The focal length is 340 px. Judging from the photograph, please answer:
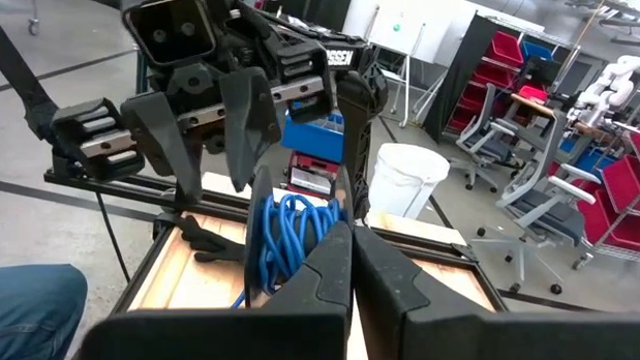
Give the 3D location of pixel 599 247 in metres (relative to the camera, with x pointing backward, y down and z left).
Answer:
(-2.596, 0.531, -2.186)

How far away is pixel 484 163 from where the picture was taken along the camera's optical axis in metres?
3.924

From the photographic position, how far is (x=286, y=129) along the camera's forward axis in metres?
2.094

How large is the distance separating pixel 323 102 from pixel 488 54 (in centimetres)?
463.7

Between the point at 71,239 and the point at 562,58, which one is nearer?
the point at 71,239

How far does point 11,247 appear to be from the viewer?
1.380 metres

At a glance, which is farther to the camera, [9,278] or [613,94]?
[613,94]

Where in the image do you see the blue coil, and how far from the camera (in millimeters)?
[287,236], 113 millimeters

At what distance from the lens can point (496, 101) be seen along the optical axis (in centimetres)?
381.4

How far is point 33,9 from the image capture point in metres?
3.696

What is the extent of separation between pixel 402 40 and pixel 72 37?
412.2 cm

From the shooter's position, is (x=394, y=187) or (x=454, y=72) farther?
(x=454, y=72)

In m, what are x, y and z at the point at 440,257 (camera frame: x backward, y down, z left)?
(-0.840, 0.194, -0.304)

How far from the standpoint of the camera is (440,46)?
15.478 feet

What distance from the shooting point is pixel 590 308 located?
224.8 cm

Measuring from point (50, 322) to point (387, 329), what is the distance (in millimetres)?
772

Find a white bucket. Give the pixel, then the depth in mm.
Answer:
[407,179], 1873 mm

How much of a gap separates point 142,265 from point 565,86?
5262 millimetres

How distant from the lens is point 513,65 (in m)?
4.100
